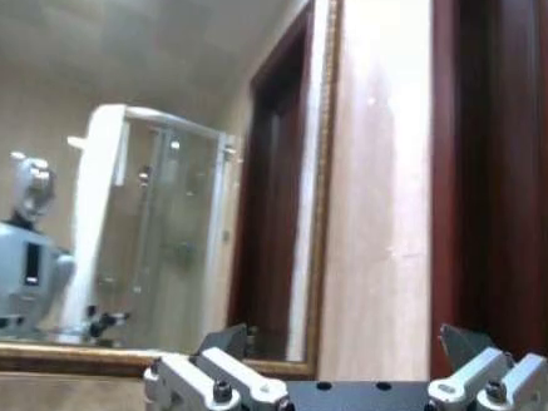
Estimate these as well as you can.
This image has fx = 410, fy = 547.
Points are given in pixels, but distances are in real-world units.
Question: Tell me the distance between the point at x=459, y=117 and the point at x=335, y=163.
Answer: 46 centimetres

Question: More than 200 centimetres between the camera and the point at x=332, y=317? (Y/N)
Answer: N

Question: camera to the point at x=335, y=254 distance pls
Answer: 120 centimetres

Question: How far from the camera would you say the point at x=386, y=316 is?
Answer: 97 centimetres

Question: How far are the point at x=361, y=100 and the point at x=332, y=317 from each other?
Answer: 49 centimetres

Question: Which is farther away in this picture, the point at x=459, y=117 or the point at x=261, y=316?
Answer: the point at x=261, y=316

Question: how far apart the point at x=261, y=316 and the point at x=386, y=316
Answer: 61 centimetres

